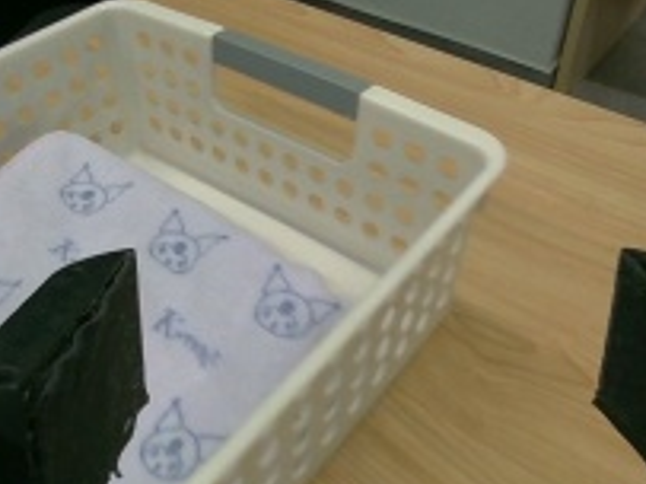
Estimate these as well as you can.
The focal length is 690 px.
<question>Using depth, how far is the spot at pixel [36, 355] from the spot at pixel [182, 240]?</question>
<answer>0.199 m</answer>
<question>From where this photo was taken, how far away is the spot at pixel [36, 355]?</question>
<answer>0.069 m</answer>
<question>Is the spot at pixel [182, 240] further away from the camera than the spot at pixel [364, 370]?</question>
<answer>yes</answer>
<question>I'm trying to figure out how much farther back the spot at pixel [618, 138] is than the spot at pixel [469, 399]. Any idea?</question>
<answer>0.122 m</answer>
<question>Guess how far the spot at pixel [42, 437] is from the lens.</question>
<answer>0.066 m</answer>
<question>Is distance camera to the spot at pixel [437, 148] smaller than 0.1 m?</question>
<answer>no</answer>
<question>For the log: distance between the spot at pixel [618, 138] and the spot at pixel [364, 370]?</question>
<answer>0.245 m</answer>
<question>Could you work out the distance between the spot at pixel [437, 148] and the spot at pixel [469, 399]?</question>
<answer>0.096 m</answer>
